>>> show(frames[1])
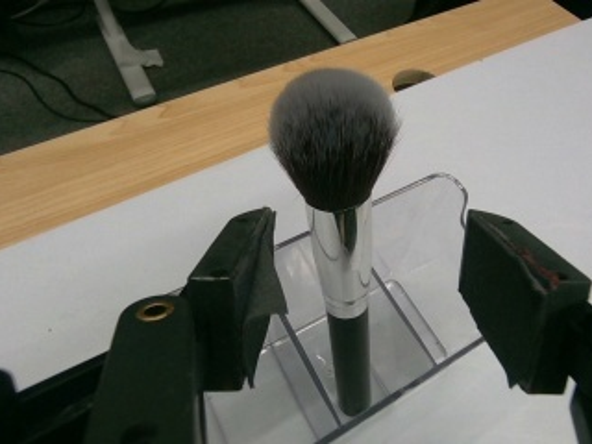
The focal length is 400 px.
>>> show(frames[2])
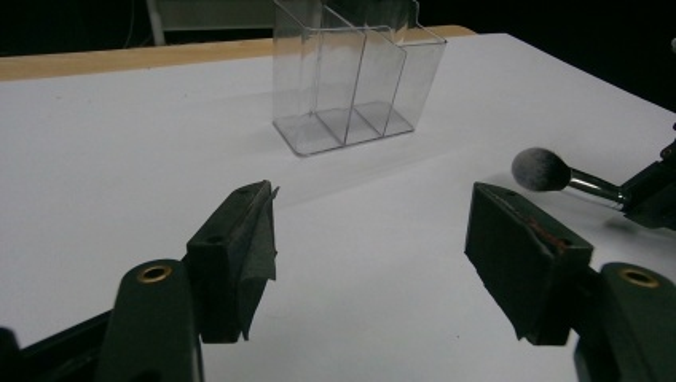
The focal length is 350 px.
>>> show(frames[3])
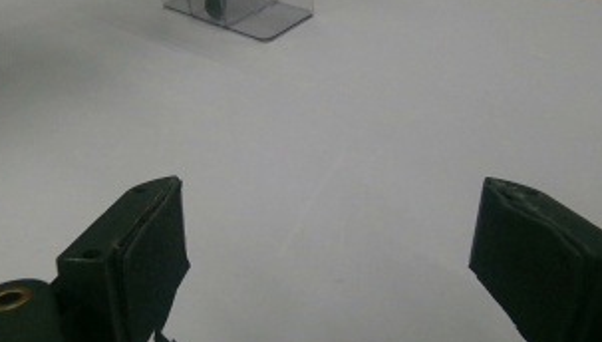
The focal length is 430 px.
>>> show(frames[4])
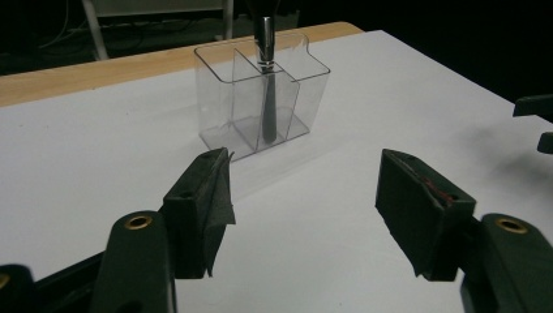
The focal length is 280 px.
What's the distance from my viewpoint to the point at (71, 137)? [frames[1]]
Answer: 32.6 cm.
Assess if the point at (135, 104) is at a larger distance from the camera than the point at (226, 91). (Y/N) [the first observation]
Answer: Y.
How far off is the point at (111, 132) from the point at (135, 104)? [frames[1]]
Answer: 106.9 cm.
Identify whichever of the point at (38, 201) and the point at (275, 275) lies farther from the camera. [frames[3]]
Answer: The point at (38, 201).
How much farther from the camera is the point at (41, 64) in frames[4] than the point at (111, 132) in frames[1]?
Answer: 112.1 cm.
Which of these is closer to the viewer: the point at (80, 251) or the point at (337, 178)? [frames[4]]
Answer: The point at (80, 251).
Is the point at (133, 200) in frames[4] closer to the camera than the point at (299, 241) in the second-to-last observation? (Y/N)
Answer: N.
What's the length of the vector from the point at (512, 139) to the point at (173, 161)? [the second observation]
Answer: 32.0 cm.
